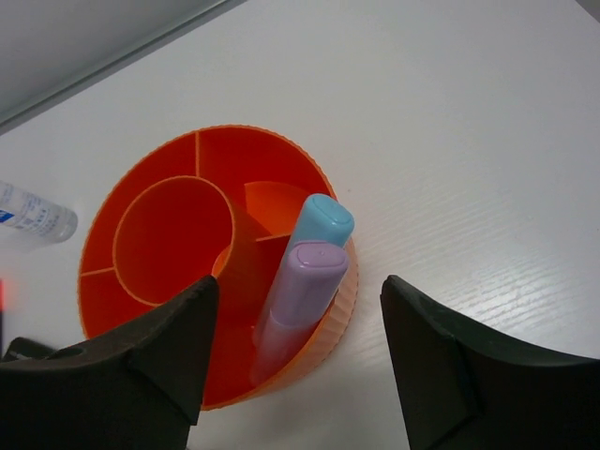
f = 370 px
Gripper needs to go left or right to reach the bottle at (25, 211)? -> left
How far forward along the approach axis does the bottle at (25, 211) sit relative to the gripper's fingertips? A rough figure will do. -> 123 millimetres
